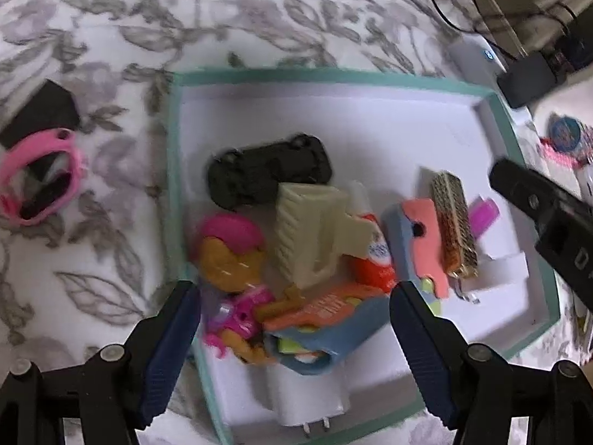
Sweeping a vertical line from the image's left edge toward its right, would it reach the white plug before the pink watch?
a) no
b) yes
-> a
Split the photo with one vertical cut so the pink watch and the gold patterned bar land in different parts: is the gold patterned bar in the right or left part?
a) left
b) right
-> b
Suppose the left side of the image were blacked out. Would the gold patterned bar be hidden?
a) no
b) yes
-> a
